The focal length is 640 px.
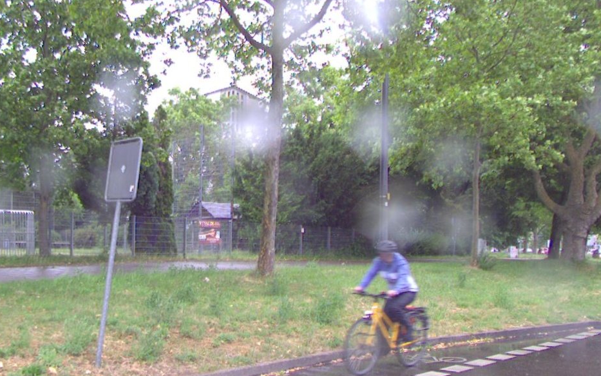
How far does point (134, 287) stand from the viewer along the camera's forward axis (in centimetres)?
1136

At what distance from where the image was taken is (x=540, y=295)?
17.2m

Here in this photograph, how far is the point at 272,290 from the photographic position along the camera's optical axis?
12884 millimetres

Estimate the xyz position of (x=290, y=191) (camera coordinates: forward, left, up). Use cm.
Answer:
(2928, 54, -14)

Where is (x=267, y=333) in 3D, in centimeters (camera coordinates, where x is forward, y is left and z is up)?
(930, 49, -204)

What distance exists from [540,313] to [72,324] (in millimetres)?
10394

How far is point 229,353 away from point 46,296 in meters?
3.76

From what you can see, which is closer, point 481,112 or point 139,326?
point 139,326

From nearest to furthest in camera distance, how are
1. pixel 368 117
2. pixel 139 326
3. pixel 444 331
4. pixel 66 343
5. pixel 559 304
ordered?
pixel 66 343
pixel 139 326
pixel 444 331
pixel 559 304
pixel 368 117

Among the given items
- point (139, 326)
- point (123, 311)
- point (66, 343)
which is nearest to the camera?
point (66, 343)

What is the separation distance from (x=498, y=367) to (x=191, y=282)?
6.37 meters

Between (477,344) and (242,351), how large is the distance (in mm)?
5145

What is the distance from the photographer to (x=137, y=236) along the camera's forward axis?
74.1 feet

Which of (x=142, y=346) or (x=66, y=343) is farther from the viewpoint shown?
(x=142, y=346)

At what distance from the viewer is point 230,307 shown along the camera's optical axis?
1044 centimetres

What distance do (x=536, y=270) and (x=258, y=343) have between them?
19.7 meters

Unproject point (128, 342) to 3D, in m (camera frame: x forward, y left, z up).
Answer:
(7.65, 2.13, -1.85)

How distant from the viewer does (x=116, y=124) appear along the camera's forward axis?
2188 centimetres

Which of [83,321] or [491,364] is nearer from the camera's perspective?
[83,321]

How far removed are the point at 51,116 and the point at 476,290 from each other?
39.7 ft

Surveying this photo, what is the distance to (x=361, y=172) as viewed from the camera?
33.0 metres

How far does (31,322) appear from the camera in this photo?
7.25 meters

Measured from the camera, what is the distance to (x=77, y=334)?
7.16 m
